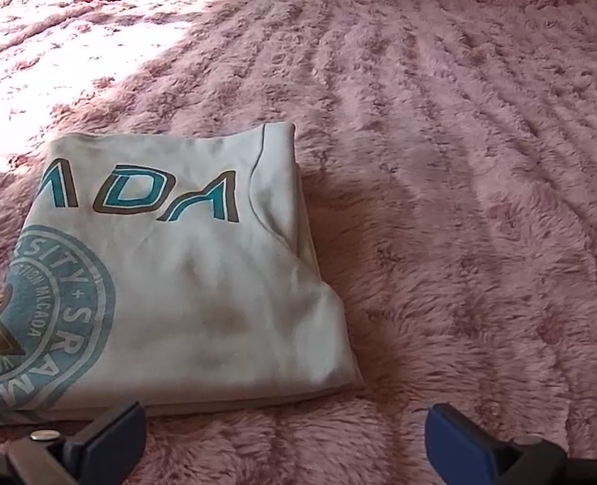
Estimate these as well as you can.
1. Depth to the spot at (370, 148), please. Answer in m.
0.577 m
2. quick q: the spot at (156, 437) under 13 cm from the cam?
No
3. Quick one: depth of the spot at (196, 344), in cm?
32.4 cm
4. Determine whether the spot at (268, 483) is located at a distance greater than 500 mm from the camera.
No
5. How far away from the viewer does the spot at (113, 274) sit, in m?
0.364 m
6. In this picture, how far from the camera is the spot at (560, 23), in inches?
49.3 in
